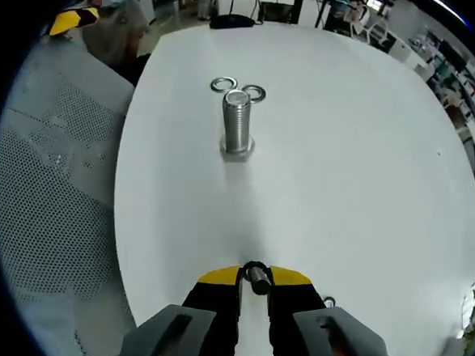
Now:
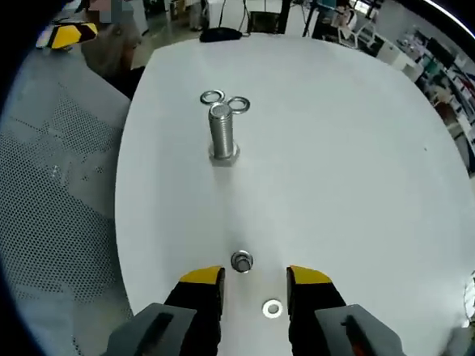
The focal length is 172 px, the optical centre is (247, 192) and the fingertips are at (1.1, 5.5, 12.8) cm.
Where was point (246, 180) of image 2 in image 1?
[261, 177]
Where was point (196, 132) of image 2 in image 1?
[206, 121]
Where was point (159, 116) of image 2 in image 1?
[166, 102]
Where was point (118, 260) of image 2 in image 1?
[116, 254]
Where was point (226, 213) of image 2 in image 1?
[238, 213]
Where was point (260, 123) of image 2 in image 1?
[276, 115]
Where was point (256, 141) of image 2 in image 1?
[272, 134]
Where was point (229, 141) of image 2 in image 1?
[244, 134]
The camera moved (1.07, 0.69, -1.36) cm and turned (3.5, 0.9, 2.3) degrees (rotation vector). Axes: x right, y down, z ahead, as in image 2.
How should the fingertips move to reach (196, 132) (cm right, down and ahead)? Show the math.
Same point in image 1: (206, 121)
Lens distortion: small
Without the rotation = (206, 121) rotated by (-3.5, -0.9, -2.3) degrees = (202, 134)
Disparity in x = 202 - 196 = 6 px, too small to triangulate
Estimated depth: about 20.0 cm
Right of the camera: about -6.5 cm
Down from the camera: about -7.6 cm
Offset = (right, down, depth) - fingertips = (-6.5, -7.6, 20.0) - (1.1, 5.5, 12.8) = (-7.6, -13.1, 7.2) cm
Is that point where the fingertips would close? no
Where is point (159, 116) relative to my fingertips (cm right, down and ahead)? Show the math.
Same point in image 1: (166, 102)
Lens distortion: too large to triangulate
Estimated depth: about 21.0 cm
Right of the camera: about -13.1 cm
Down from the camera: about -11.3 cm
Offset = (right, down, depth) - fingertips = (-13.1, -11.3, 21.0) - (1.1, 5.5, 12.8) = (-14.2, -16.8, 8.2) cm
Is that point where the fingertips would close? no
